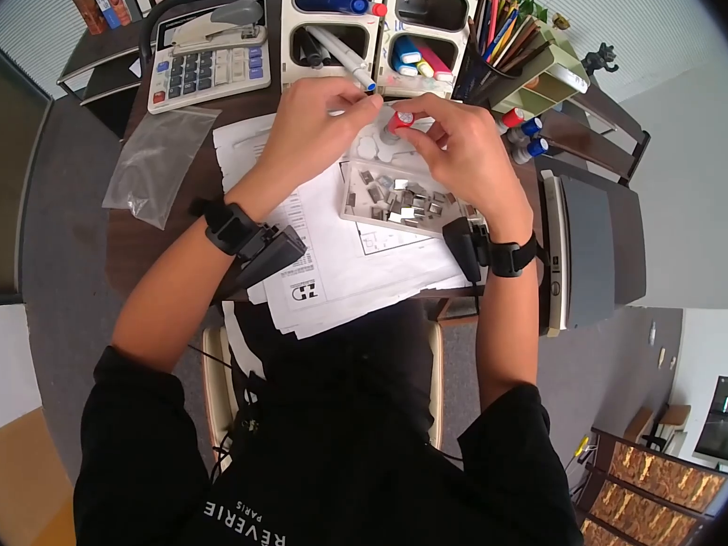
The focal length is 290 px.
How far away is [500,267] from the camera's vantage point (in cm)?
25.8

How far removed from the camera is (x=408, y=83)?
294mm

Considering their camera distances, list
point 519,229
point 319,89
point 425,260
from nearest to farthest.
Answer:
point 319,89
point 519,229
point 425,260

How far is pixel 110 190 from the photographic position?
0.23 metres

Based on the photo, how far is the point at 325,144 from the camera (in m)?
0.20

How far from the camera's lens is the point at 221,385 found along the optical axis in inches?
20.85

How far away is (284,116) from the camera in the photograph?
203 mm

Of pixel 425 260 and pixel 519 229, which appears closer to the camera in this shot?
pixel 519 229

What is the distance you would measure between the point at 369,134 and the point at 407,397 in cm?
43.5

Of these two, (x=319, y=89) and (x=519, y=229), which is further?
(x=519, y=229)

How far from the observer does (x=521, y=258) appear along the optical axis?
0.24 metres

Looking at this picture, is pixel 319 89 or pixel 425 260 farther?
pixel 425 260

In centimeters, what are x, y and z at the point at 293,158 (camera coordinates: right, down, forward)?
(-5.2, -8.6, 20.1)

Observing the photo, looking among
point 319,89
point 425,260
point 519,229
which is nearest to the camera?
point 319,89

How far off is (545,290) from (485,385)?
0.32 metres

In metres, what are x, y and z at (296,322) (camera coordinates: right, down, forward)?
(-0.069, 0.051, 0.288)

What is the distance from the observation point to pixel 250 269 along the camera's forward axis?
0.25 m

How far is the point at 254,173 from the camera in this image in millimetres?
208

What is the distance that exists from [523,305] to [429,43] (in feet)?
1.21

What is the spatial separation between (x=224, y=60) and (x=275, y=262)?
26.3 cm

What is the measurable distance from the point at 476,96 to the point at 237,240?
14.37 inches

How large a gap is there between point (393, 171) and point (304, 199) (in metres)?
0.10

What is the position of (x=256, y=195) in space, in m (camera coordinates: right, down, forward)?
(-0.082, -0.059, 0.206)
